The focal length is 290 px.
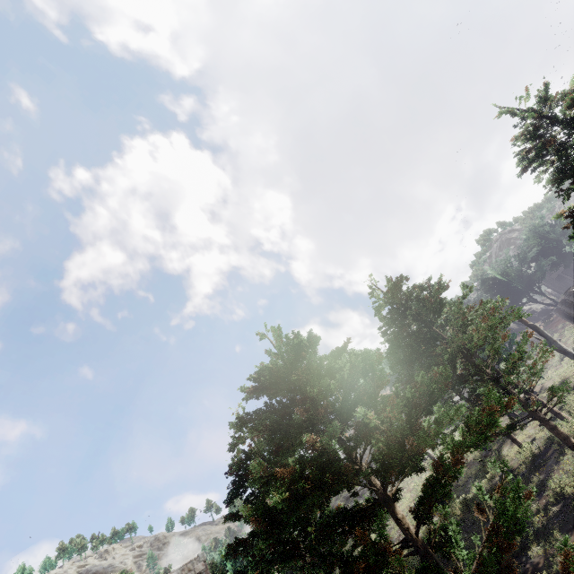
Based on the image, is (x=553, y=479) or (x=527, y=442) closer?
(x=553, y=479)

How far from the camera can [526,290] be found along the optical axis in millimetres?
46156

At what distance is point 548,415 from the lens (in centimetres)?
1862

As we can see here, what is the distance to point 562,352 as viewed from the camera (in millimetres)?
19406

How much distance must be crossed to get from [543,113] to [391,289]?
967 centimetres

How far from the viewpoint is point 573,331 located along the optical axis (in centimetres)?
3133

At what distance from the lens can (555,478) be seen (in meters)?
12.8

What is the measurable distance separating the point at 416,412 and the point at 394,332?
336 inches

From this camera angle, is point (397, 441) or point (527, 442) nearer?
point (397, 441)

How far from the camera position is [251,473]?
1235 cm

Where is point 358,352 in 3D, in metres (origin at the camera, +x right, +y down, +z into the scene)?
(1.71, 1.58, 6.87)

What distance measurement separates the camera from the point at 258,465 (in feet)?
17.7

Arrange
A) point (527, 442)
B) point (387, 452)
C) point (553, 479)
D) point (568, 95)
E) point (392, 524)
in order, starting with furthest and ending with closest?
point (392, 524) > point (527, 442) > point (553, 479) > point (568, 95) > point (387, 452)

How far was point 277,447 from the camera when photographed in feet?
22.2

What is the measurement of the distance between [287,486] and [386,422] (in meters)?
1.96

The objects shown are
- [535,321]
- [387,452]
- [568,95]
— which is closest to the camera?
[387,452]

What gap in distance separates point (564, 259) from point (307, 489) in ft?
210

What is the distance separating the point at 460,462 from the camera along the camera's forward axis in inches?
203

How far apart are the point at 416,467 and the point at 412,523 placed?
19.9m

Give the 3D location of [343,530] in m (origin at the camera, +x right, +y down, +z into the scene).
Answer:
(1.33, 5.76, 6.79)

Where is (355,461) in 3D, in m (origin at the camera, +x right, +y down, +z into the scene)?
(1.60, 4.07, 6.69)

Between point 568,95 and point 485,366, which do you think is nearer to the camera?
point 568,95

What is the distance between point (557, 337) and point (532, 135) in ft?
127
